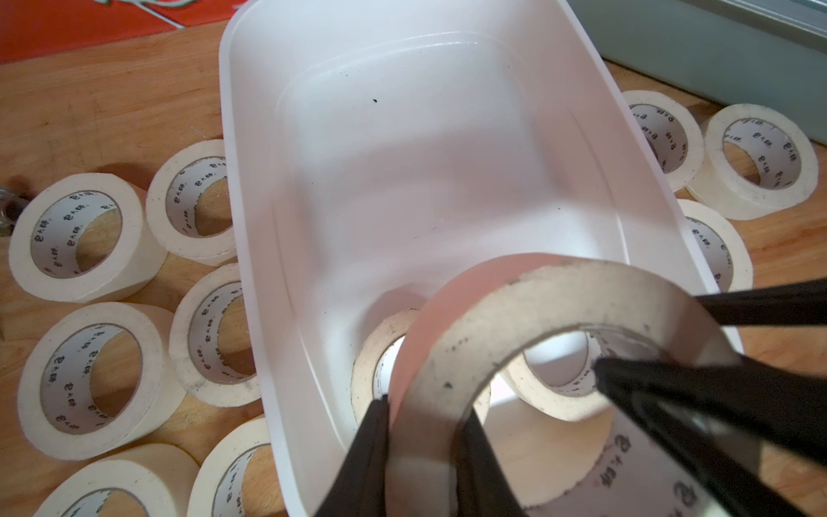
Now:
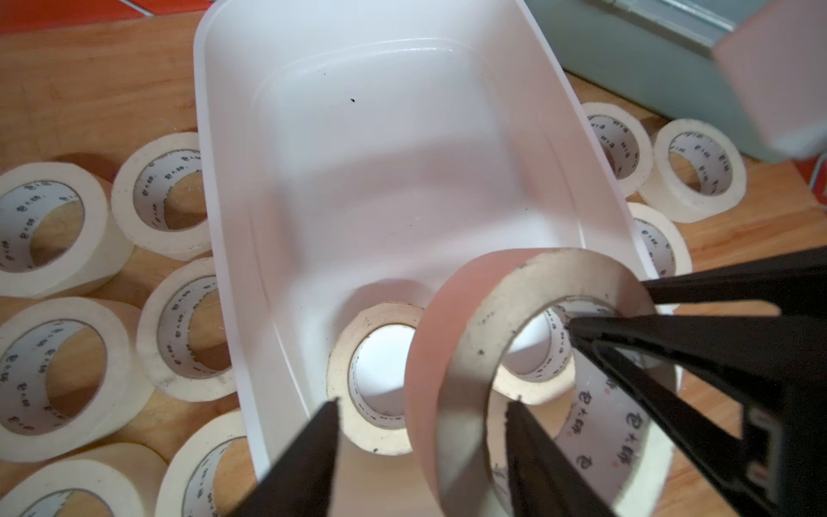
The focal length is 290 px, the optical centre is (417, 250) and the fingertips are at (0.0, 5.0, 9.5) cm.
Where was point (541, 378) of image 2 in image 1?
[578, 393]
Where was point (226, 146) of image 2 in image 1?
[250, 150]
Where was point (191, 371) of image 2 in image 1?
[220, 376]
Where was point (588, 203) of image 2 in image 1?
[629, 198]
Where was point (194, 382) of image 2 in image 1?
[222, 387]
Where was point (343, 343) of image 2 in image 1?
[367, 351]
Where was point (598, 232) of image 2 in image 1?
[642, 230]
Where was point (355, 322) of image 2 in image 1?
[380, 328]
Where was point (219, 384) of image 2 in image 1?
[246, 390]
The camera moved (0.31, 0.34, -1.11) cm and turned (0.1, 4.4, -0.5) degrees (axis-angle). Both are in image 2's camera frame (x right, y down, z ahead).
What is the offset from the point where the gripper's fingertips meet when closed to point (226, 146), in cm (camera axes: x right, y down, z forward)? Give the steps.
Same point in image 1: (250, 150)
Lens distortion: small
With the camera's turn undone = (250, 150) rotated by (-0.1, -4.4, 0.5) degrees = (220, 144)
Disparity in x = 220 − 226 = -6 px, too small to triangulate
Estimated depth ≈ 25.2 cm
Right of the camera ≈ -16.6 cm
Down from the camera ≈ -8.5 cm
Offset = (right, down, depth) − fingertips = (-16.6, -8.5, 25.2) − (0.0, 5.0, 9.5) = (-16.6, -13.5, 15.7) cm
Between the fingers? no
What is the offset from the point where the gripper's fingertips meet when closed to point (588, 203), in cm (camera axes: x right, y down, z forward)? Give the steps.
Same point in image 1: (629, 198)
Lens distortion: small
With the camera's turn undone = (629, 198) rotated by (-0.1, -4.4, 0.5) degrees = (597, 203)
Disparity in x = 597 − 588 = 9 px, too small to triangulate
Estimated depth ≈ 28.5 cm
Right of the camera ≈ 16.8 cm
Down from the camera ≈ -4.3 cm
Offset = (right, down, depth) − fingertips = (16.8, -4.3, 28.5) − (0.0, 5.0, 9.5) = (16.8, -9.3, 19.0) cm
Between the fingers? no
